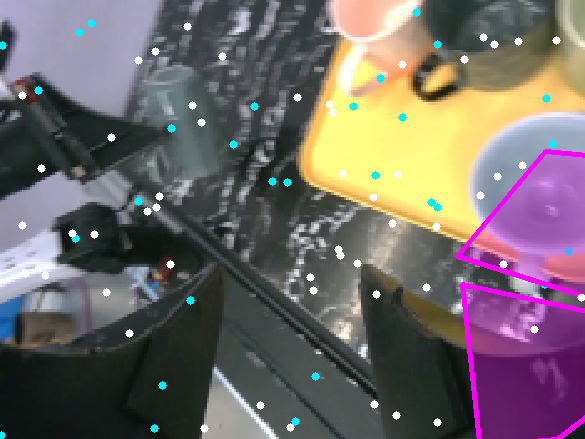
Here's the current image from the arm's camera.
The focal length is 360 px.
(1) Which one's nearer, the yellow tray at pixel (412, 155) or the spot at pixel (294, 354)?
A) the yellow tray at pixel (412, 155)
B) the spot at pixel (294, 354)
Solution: A
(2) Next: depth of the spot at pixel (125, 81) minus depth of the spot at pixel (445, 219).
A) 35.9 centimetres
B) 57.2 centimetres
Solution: A
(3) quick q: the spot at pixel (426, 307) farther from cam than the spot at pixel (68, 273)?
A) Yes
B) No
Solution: B
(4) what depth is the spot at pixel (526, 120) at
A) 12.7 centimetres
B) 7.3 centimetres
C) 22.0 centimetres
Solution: C
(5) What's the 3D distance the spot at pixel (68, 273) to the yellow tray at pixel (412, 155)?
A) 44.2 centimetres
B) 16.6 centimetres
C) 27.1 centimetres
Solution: A
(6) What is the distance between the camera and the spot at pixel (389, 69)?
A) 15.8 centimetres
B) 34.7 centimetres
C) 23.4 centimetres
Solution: B
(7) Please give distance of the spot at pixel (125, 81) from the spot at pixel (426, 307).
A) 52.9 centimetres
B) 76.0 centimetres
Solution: B
